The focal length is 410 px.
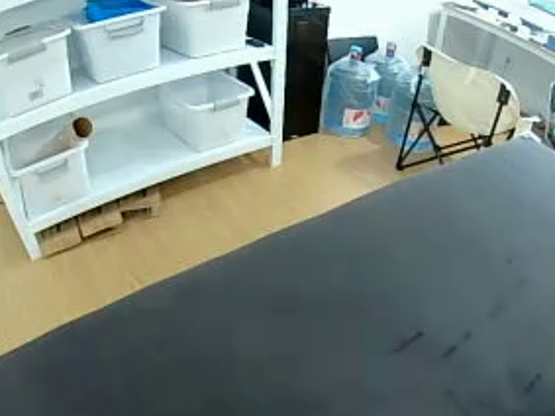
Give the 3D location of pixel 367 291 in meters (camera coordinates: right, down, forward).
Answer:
(0.091, 0.081, 0.402)

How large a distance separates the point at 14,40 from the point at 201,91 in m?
0.805

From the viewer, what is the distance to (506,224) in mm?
511

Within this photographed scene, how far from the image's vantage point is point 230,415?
291 millimetres

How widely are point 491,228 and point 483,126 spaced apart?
4.007 feet

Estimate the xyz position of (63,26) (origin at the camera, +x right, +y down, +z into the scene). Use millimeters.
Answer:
(-689, -651, 1167)

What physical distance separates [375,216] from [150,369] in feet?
1.034

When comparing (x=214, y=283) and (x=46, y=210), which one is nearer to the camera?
(x=214, y=283)

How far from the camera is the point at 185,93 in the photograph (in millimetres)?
1655

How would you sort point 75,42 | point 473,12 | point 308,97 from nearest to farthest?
point 75,42
point 308,97
point 473,12

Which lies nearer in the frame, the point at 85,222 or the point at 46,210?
the point at 46,210

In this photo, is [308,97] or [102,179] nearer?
[102,179]

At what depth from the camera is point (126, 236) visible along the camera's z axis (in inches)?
59.46

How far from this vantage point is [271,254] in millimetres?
434

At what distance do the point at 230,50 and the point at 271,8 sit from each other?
0.953 feet

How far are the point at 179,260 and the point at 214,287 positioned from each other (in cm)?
107.7

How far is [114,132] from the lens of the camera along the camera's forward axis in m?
1.744

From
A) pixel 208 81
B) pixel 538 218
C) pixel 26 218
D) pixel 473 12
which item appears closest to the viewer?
pixel 538 218

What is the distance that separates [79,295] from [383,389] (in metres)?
1.239

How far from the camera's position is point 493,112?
1460 mm

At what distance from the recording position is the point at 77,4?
137.1 centimetres

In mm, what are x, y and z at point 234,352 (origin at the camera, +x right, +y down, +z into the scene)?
(-37, 123, 338)

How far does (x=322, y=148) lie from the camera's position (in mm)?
2078
